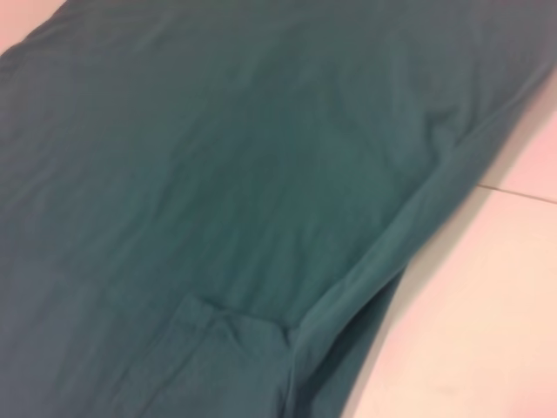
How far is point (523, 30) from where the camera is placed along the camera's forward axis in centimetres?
45.1

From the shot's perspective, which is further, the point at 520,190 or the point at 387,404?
the point at 520,190

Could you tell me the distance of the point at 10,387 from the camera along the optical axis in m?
0.308

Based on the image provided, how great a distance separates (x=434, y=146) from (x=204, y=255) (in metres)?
0.181

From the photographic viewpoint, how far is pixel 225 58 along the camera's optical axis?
48.6cm

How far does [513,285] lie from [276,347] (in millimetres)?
140

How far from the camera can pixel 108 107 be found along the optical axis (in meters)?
0.461

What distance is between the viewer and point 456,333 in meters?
0.288

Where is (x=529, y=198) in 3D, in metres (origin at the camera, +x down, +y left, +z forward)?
(-0.008, -0.157, 0.341)

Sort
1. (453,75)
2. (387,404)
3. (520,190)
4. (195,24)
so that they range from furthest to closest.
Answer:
(195,24) > (453,75) > (520,190) > (387,404)

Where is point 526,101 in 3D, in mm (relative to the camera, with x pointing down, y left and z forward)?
(-81, -181, 398)

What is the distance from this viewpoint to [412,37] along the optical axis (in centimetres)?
47.1

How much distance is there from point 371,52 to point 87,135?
252 mm

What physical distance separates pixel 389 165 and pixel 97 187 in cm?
21.7

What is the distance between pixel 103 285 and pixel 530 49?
14.80 inches

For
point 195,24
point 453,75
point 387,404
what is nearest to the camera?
point 387,404

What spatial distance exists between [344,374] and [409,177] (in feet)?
0.488

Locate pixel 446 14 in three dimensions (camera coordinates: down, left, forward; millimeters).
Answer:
(-180, -148, 488)

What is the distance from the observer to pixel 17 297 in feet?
1.138

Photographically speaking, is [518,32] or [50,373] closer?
[50,373]

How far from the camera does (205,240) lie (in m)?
0.351

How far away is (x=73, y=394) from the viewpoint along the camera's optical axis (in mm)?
297

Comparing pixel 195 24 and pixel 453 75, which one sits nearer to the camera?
pixel 453 75
